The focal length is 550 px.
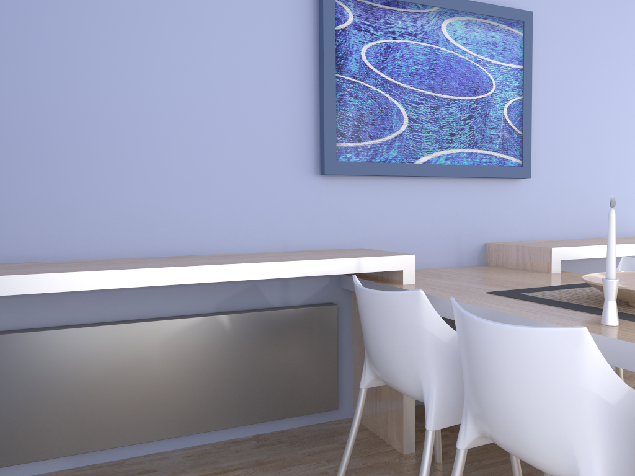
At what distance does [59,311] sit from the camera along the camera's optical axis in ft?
7.13

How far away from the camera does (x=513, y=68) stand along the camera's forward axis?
116 inches

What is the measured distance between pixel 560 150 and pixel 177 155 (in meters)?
2.21

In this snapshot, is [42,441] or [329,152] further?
[329,152]

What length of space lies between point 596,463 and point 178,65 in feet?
6.69

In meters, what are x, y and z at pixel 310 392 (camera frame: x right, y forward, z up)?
(-0.03, 2.54, -0.72)

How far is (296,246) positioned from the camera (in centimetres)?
257

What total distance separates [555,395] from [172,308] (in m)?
1.63

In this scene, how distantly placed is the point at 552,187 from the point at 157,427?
247 cm

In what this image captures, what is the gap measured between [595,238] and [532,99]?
0.94 metres

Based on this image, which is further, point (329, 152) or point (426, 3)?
point (426, 3)

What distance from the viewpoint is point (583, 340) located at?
1112 mm

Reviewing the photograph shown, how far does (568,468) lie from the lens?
1196 millimetres

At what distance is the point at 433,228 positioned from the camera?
9.42 ft

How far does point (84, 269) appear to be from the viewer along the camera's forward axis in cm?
183

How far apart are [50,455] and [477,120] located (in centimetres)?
248

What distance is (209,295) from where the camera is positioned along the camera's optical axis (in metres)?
2.41

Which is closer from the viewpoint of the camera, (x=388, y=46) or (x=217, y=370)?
(x=217, y=370)

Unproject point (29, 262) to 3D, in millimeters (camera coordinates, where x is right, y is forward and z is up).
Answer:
(-1109, 2118, -94)

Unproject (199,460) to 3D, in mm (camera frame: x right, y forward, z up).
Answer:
(-489, 2279, -921)

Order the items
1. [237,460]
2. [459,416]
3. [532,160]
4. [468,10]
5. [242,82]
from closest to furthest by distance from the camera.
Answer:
[459,416], [237,460], [242,82], [468,10], [532,160]

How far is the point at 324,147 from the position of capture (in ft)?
8.30

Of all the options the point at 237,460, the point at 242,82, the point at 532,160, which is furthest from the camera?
the point at 532,160
